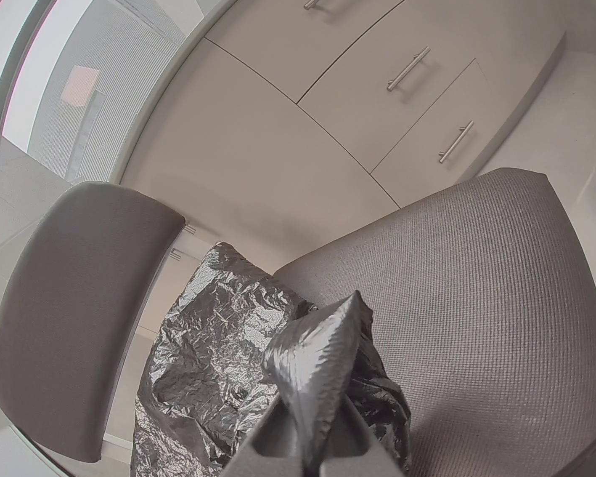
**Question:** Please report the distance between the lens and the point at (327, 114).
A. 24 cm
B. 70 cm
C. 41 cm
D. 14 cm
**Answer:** C

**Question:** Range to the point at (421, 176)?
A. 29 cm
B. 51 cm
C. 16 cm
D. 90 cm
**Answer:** B

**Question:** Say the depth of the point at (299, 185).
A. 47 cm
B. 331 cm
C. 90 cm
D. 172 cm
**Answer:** A

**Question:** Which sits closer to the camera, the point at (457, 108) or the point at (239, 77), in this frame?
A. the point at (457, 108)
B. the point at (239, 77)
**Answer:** B

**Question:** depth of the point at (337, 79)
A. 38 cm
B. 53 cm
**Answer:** A

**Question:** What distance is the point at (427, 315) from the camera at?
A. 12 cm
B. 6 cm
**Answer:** A

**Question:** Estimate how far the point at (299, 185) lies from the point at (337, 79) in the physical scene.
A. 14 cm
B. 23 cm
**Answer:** B

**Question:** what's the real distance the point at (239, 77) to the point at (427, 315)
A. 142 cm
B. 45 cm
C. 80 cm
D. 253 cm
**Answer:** B

